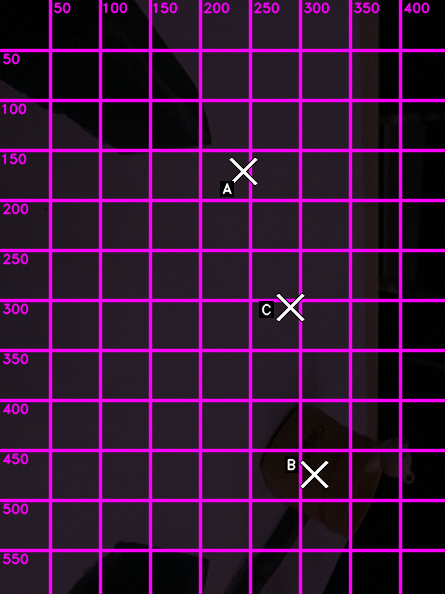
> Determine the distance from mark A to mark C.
119mm.
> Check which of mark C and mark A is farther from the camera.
Mark C.
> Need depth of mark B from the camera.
302mm.
